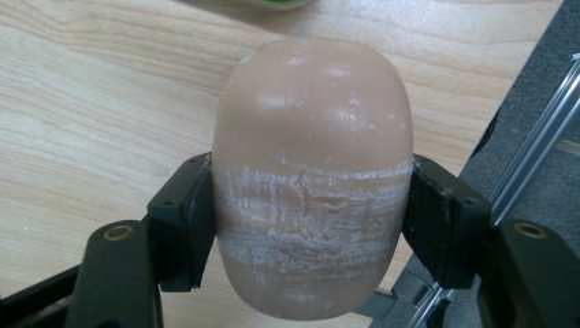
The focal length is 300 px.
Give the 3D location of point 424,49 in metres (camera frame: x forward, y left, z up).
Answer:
(0.137, -0.062, 0.053)

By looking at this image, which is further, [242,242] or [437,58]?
[437,58]

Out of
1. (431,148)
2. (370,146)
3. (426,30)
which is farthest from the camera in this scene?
(431,148)

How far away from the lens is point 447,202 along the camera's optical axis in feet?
0.23

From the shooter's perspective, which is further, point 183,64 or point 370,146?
point 183,64

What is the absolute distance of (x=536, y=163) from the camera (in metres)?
0.87

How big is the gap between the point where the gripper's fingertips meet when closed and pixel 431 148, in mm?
79

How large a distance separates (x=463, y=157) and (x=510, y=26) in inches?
2.52

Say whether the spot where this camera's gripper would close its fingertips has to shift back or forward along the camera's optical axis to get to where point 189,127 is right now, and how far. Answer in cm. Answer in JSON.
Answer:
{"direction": "forward", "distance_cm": 3.8}

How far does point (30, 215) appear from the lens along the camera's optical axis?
16.9 cm

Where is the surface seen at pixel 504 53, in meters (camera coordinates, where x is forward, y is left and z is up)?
(0.138, -0.100, 0.051)

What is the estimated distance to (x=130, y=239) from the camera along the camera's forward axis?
0.06 m

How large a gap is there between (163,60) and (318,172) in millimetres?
105

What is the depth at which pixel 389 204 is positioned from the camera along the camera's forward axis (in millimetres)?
79

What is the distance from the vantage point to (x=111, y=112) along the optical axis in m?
0.15

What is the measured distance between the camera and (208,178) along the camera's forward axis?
8.4 cm

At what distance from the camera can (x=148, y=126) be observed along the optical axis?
0.15 m

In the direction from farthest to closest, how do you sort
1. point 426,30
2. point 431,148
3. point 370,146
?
point 431,148, point 426,30, point 370,146

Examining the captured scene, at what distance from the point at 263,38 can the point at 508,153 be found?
966 mm

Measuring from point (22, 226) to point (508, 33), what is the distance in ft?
0.90

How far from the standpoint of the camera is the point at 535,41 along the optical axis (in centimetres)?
13.6

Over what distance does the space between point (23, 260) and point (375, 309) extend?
0.727 feet

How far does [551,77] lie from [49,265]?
3.493 ft

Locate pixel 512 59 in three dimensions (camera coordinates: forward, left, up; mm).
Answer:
(138, -105, 49)

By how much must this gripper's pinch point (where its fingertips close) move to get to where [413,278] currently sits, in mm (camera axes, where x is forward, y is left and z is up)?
(104, -82, -77)

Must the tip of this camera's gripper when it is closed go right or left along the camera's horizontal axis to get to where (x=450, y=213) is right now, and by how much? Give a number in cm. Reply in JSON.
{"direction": "right", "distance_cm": 3.0}
